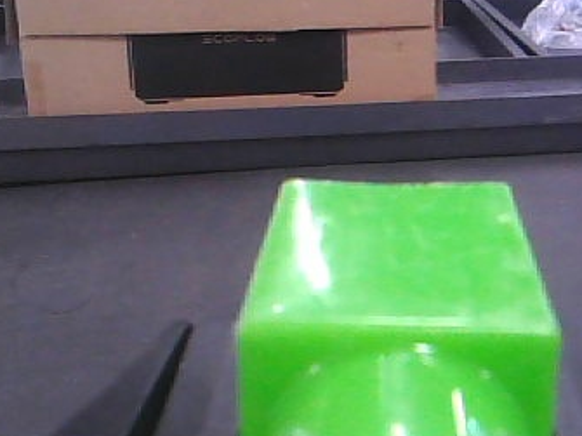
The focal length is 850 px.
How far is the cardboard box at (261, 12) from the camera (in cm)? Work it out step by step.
True span ≈ 44.7 cm
Edge pixels: (9, 14), (439, 12)
Span in pixels = sqrt((439 - 9)^2 + (14 - 12)^2) = 430 px
Depth = focal length * true span / span in pixels = 850 * 44.7 / 430 = 88.4 cm
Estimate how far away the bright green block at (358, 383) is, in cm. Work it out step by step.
True span ≈ 3.2 cm
Edge pixels: (240, 383), (555, 383)
Span in pixels = 555 - 240 = 315 px
Depth = focal length * true span / span in pixels = 850 * 3.2 / 315 = 8.6 cm
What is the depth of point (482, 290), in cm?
9.3
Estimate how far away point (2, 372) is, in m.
0.630
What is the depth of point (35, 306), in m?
0.712
